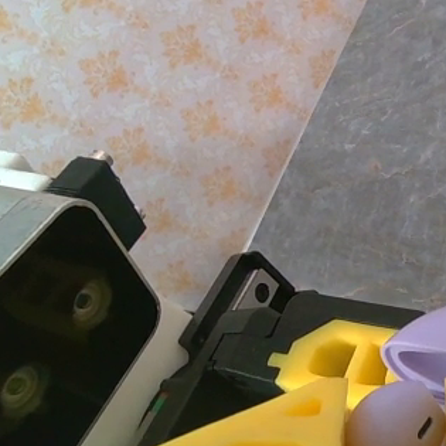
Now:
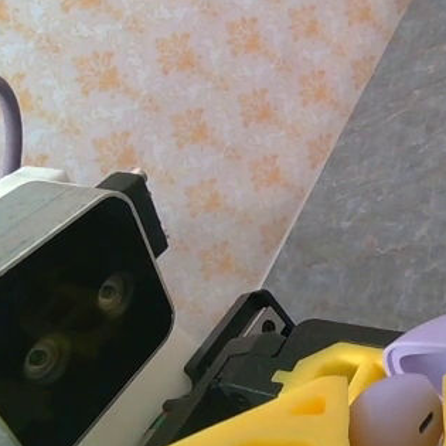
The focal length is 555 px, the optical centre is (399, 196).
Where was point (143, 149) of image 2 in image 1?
[134, 69]
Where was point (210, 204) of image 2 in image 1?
[209, 127]
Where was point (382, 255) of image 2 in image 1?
[387, 179]
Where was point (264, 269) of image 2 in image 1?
[268, 193]
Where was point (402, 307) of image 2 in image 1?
[407, 234]
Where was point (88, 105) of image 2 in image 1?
[70, 23]
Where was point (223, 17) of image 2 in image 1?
out of view
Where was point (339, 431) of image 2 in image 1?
on the gripper
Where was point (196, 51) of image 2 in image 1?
out of view
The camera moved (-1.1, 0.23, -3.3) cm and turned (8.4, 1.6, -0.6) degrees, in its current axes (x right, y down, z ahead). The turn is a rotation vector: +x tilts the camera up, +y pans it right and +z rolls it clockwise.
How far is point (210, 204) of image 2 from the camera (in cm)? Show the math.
Same point in image 1: (209, 127)
Lens distortion: small
Without the rotation = (209, 127) rotated by (-8.4, -1.6, 0.6) degrees = (193, 206)
Shift in x = 193 - 210 = -17 px
Pixels from centre = 193 - 399 = -206 px
Depth = (focal length * move right - pixels from centre * move ahead) / shift = (555 * (-1.1) - (-206) * (-3.3)) / (-17) = (-610.5 - 679.8) / (-17) = -1290.3 / (-17) = 75.9 cm
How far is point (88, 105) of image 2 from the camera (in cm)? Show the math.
Same point in image 1: (70, 23)
Lens distortion: small
Without the rotation = (70, 23) rotated by (-8.4, -1.6, 0.6) degrees = (62, 103)
Shift in x = 62 - 88 = -26 px
Pixels from centre = 62 - 399 = -337 px
Depth = (focal length * move right - pixels from centre * move ahead) / shift = (555 * (-1.1) - (-337) * (-3.3)) / (-26) = (-610.5 - 1112.1) / (-26) = -1722.6 / (-26) = 66.3 cm
